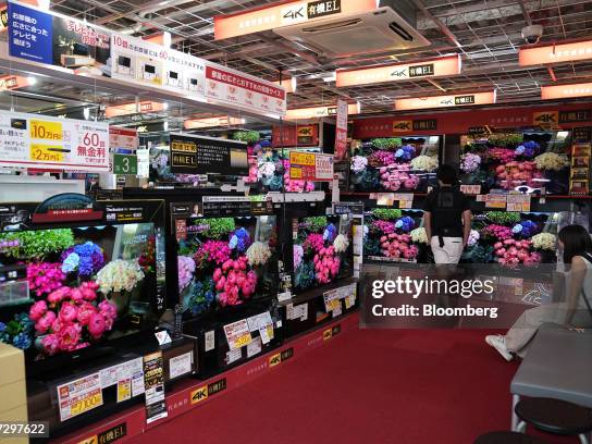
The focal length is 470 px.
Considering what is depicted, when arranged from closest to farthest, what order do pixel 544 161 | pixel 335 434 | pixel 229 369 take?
pixel 335 434 < pixel 229 369 < pixel 544 161

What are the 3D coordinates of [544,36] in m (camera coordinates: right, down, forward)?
(3.76, -2.80, 7.07)

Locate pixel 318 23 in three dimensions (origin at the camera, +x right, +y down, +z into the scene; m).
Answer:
(0.20, -1.80, 4.26)

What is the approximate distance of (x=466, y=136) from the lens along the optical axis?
23.3ft

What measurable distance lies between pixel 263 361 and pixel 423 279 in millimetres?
1853

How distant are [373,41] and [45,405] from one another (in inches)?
162

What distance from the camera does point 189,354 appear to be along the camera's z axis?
10.4ft

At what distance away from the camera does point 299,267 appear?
4.54 m

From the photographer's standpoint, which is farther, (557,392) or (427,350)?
(427,350)

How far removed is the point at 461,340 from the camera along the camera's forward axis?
491 cm

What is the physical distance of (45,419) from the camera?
2317 mm

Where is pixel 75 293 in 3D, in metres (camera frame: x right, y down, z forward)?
(-1.18, 0.38, 2.52)

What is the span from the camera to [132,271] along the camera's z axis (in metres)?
2.82

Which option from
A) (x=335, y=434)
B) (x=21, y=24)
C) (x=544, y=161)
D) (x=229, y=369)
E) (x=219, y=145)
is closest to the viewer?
(x=335, y=434)

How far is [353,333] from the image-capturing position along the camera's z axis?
16.4 feet

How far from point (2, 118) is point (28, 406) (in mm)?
2233

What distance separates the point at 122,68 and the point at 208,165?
138cm

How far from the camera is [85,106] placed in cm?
1076

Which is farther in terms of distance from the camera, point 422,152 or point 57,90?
point 57,90

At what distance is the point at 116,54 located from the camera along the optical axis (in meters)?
4.99

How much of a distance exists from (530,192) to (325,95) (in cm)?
676

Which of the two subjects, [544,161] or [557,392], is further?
[544,161]

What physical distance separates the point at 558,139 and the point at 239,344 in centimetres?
546
